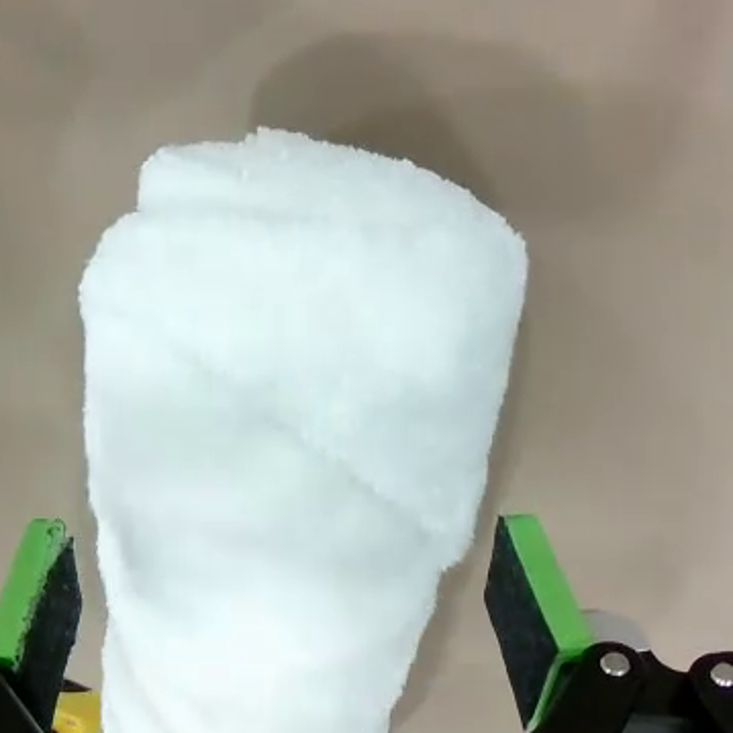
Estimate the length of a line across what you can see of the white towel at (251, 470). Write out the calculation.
Real size ≈ 7.9 cm
Edges: (87, 475), (489, 463)
Apparent size = √((489 − 87)² + (475 − 463)²) = 402 px
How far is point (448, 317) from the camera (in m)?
0.123
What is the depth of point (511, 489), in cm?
19.3
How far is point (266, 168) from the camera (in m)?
0.118
